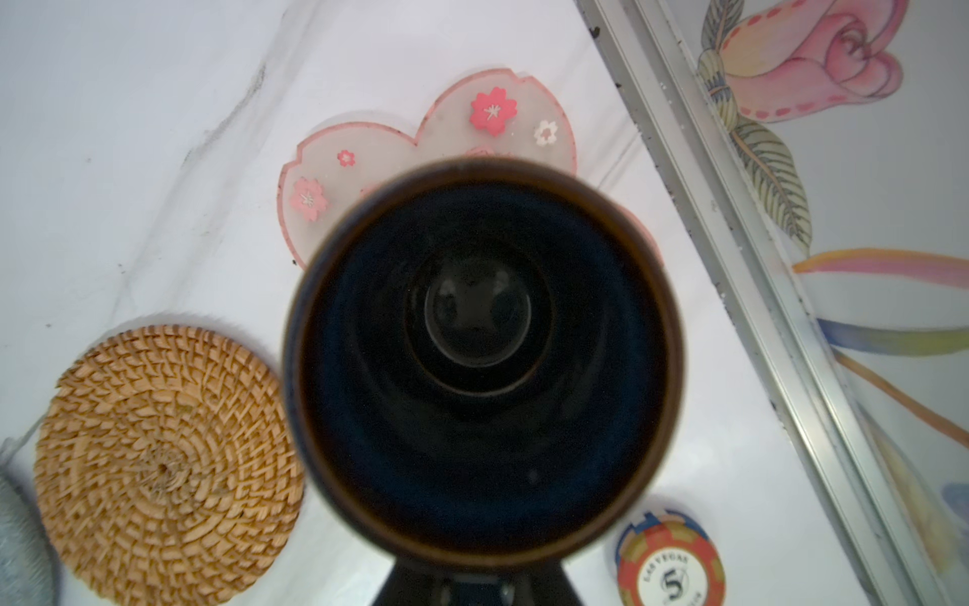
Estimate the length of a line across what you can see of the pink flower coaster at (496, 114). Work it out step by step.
Actual size: about 12.2 cm
Opposite edges: (277, 208), (563, 110)
Size in pixels = sqrt((563 - 277)^2 + (208 - 110)^2) = 302 px
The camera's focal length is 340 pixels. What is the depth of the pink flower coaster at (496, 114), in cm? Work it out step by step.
Distance = focal length * actual size / size in pixels = 340 * 12.2 / 302 = 13.7 cm
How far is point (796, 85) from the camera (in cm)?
14.5
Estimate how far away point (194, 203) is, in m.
0.140
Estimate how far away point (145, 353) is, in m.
0.135
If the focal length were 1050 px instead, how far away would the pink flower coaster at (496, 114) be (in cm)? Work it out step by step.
Distance = focal length * actual size / size in pixels = 1050 * 12.2 / 302 = 42.4 cm
